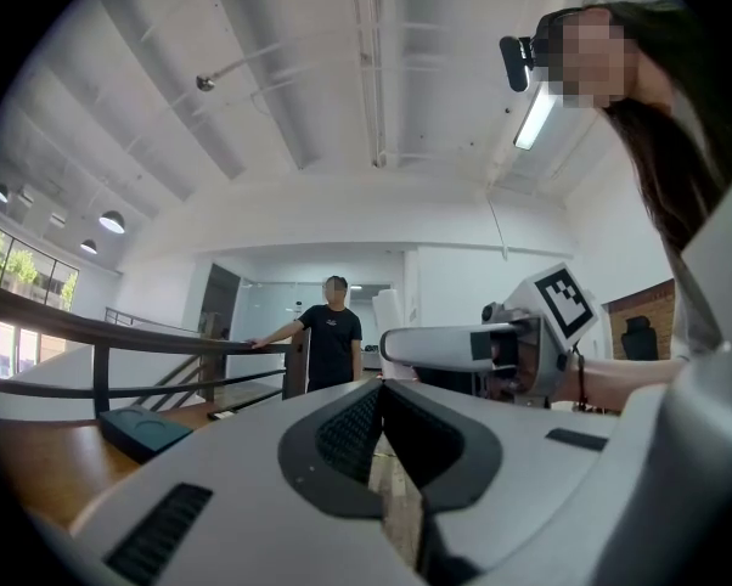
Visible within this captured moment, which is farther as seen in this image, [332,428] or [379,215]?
[379,215]

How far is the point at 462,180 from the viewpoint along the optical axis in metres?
2.238

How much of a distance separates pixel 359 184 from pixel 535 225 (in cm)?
263.2

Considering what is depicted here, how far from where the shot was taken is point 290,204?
2.344 metres

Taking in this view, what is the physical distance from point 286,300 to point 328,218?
2490mm

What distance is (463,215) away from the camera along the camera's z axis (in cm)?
204.9

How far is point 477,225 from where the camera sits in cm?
199.4

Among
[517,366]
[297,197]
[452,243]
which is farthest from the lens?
[297,197]

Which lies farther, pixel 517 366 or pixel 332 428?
pixel 517 366

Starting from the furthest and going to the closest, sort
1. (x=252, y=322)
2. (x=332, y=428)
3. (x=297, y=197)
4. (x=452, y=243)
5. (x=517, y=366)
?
(x=252, y=322) > (x=297, y=197) > (x=452, y=243) > (x=517, y=366) > (x=332, y=428)

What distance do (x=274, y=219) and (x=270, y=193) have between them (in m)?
0.580

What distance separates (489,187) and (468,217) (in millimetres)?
722

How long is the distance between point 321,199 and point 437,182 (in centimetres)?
163.8

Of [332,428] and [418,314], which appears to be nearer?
[332,428]

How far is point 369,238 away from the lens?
2.058 m

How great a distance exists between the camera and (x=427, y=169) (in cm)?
233.0

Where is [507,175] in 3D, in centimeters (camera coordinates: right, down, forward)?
(210.3, -177.4, 200.9)

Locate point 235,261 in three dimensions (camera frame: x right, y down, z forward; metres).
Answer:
(-2.752, -0.642, 3.401)

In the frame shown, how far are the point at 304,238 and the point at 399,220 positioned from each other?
117.7cm

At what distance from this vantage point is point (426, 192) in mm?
2203

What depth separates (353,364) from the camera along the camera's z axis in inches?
61.54

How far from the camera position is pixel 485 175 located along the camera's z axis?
2.149 meters

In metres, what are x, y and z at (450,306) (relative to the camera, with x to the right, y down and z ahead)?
(0.899, 0.151, 1.829)
